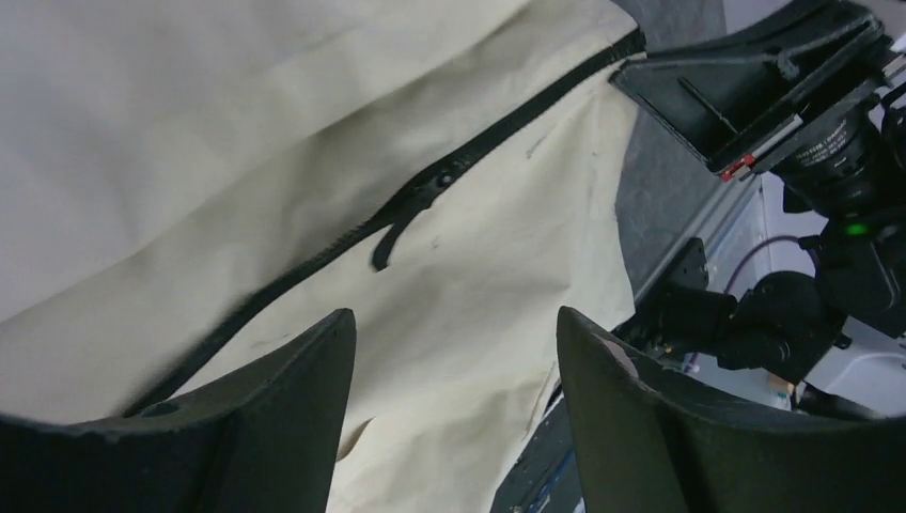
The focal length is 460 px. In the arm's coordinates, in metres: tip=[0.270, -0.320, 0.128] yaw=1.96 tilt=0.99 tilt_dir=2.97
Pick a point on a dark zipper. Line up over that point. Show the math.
Dark zipper: at (410, 202)
Spot straight below the gripper: (329, 282)
Error right in the picture ≈ 0.029 m
Error up in the picture ≈ 0.038 m
Picture right, in the arm's axes = (cos(yaw), sin(yaw)) = (cos(1.96), sin(1.96)) = (-0.379, 0.925)
Picture up, in the arm's axes = (-sin(yaw), cos(yaw)) = (-0.925, -0.379)
Move = error right * picture right + error up * picture up = 0.029 * (-0.379, 0.925) + 0.038 * (-0.925, -0.379) = (-0.046, 0.012) m
Goal = tip + move = (0.270, -0.320) + (-0.046, 0.012) = (0.224, -0.308) m
Length of the move = sqrt((-0.046)^2 + 0.012^2) = 0.048 m
Lined up to begin with (within 0.02 m)? 0.048 >= 0.02, so no
